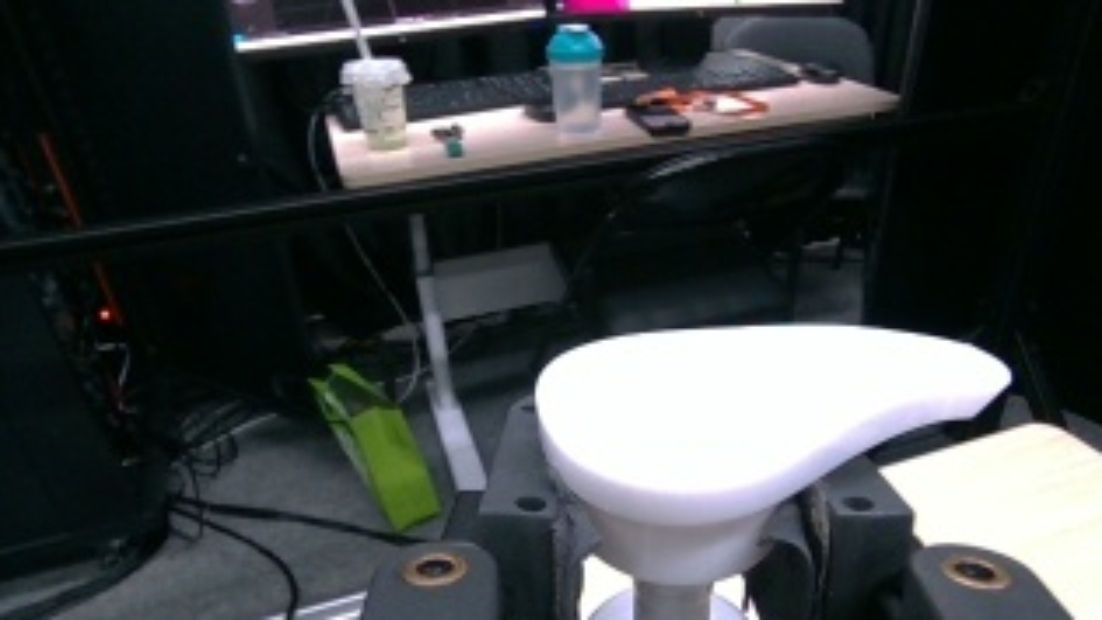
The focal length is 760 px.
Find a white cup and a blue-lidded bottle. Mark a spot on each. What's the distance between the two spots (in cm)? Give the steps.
White cup: at (372, 75), depth ≈ 115.5 cm
Blue-lidded bottle: at (575, 47), depth ≈ 117.1 cm
Gap in the image plane ≈ 31.3 cm
Depth gap = 117.1 − 115.5 = 1.6 cm
Straight-line distance = √(gap in the image plane² + depth gap²) = √(31.3² + 1.6²) = 31.3 cm
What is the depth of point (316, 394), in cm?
146.0
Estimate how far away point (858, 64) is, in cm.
195.5
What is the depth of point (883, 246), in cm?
168.6
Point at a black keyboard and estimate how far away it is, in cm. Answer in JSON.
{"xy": [729, 71], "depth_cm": 153.6}
